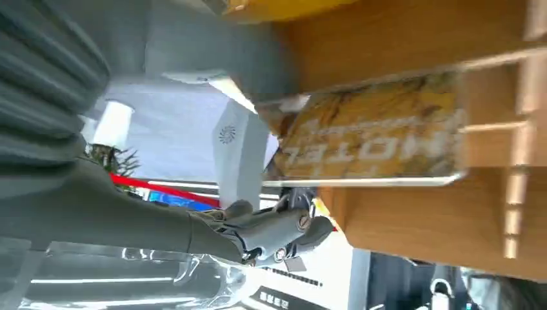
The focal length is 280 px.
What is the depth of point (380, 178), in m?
0.066
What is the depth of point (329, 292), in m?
4.917
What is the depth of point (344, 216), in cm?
20.4
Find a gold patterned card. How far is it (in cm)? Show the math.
Pixel: (373, 135)
Edge pixels: (280, 144), (461, 127)
Span in the image = sqrt((461 - 280)**2 + (144 - 127)**2) = 182 px
Physical span ~ 5.5 cm
Depth = focal length * physical span / span in the image = 280 * 5.5 / 182 = 8.5 cm
